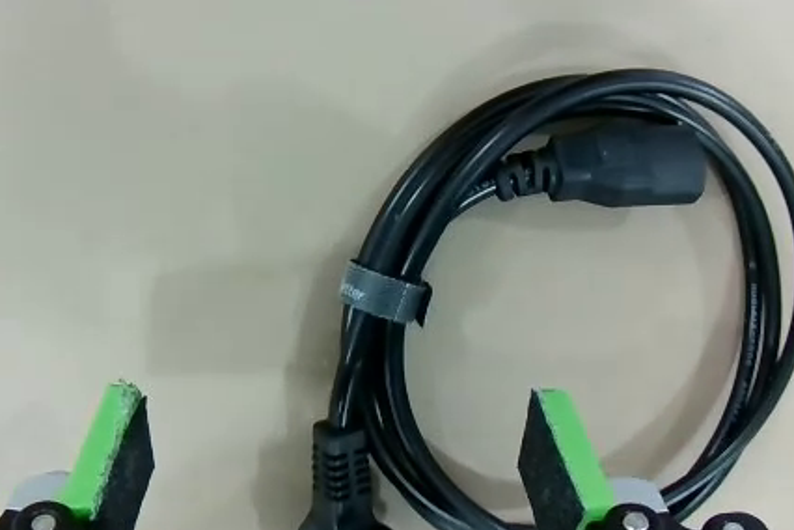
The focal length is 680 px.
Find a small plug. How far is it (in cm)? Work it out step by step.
Position in the image: (623, 163)
Edge pixels: (601, 127), (601, 204)
Size in the image = 204 - 127 = 77 px
True size ≈ 2.0 cm
Depth = focal length · true size / size in the image = 680 · 2.0 / 77 = 17.7 cm
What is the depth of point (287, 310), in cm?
18.3
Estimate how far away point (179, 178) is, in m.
0.177
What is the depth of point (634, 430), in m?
0.197
